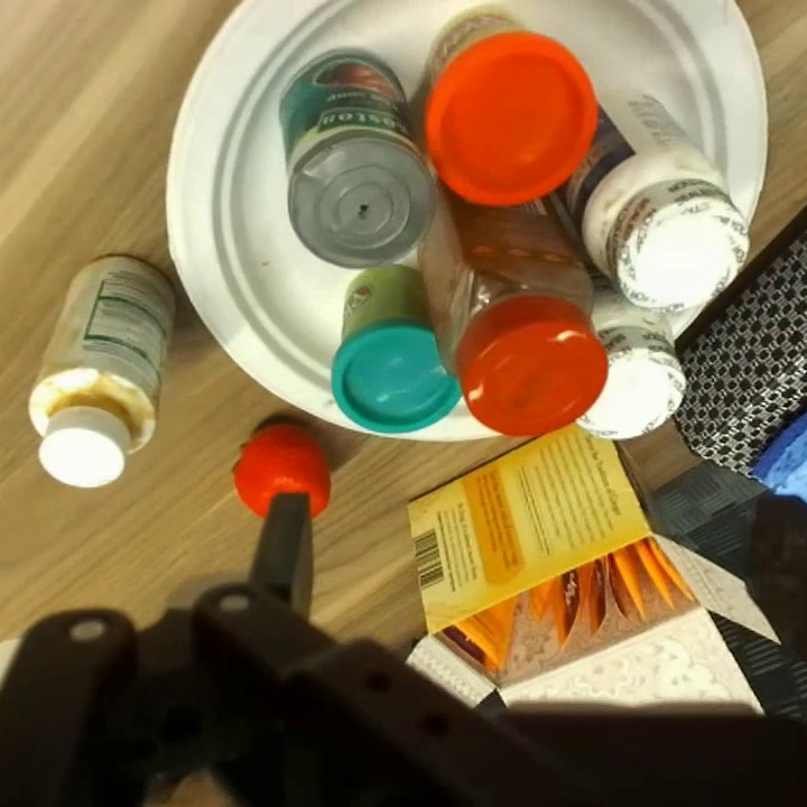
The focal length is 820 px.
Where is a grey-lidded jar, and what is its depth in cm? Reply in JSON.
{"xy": [359, 206], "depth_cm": 24.6}
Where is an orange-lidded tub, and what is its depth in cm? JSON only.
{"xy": [513, 118], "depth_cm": 24.4}
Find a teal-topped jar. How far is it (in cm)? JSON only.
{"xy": [393, 376], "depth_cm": 31.1}
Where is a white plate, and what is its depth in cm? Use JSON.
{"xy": [253, 297], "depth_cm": 32.8}
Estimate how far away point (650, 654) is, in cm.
38.9
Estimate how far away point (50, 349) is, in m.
0.29
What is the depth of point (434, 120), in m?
0.24
